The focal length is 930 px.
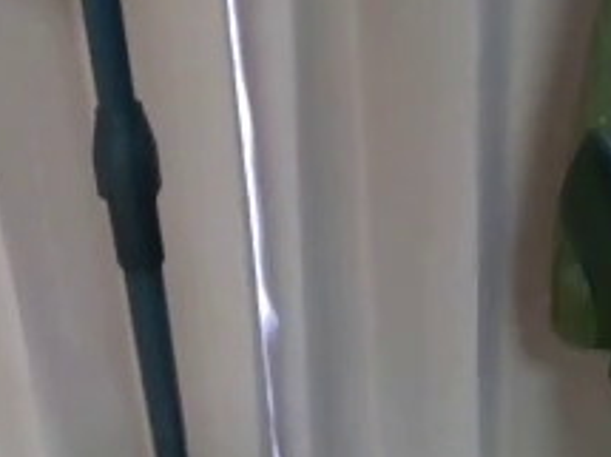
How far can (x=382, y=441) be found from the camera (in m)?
0.93

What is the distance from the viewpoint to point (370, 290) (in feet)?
2.71

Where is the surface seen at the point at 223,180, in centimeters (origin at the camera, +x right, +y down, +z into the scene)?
(-6.6, -3.9, 72.6)

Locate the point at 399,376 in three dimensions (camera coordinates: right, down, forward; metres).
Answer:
(0.083, 0.135, 0.880)

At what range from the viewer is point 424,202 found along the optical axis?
0.78 m

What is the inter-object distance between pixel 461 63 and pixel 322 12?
4.48 inches

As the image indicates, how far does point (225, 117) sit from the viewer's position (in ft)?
2.28

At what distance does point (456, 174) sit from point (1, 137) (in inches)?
14.09

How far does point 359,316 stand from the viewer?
0.83 m

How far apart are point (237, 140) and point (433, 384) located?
32.1cm

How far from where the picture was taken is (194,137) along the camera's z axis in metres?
0.70

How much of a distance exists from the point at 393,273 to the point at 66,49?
33.8cm

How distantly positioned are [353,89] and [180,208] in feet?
0.54

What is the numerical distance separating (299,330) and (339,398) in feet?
0.31

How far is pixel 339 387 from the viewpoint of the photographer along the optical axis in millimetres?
871

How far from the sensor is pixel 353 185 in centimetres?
76.5

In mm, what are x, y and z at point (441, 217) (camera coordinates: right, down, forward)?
(108, -10, 786)

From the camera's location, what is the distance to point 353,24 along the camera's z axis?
0.69 m
